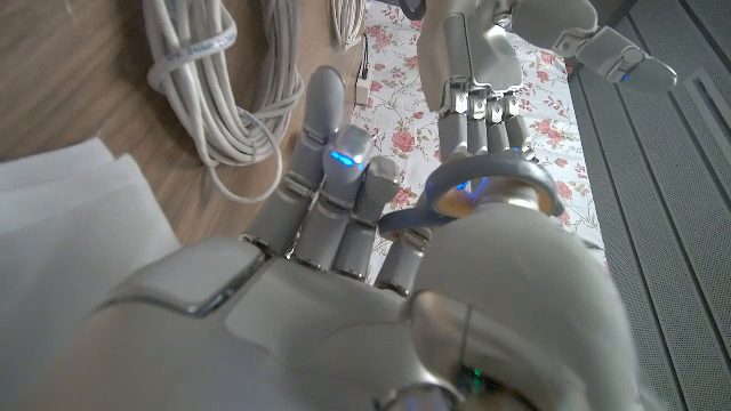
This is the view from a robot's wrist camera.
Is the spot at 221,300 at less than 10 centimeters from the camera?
Yes
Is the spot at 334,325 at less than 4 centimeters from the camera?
No
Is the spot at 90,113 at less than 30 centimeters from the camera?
Yes
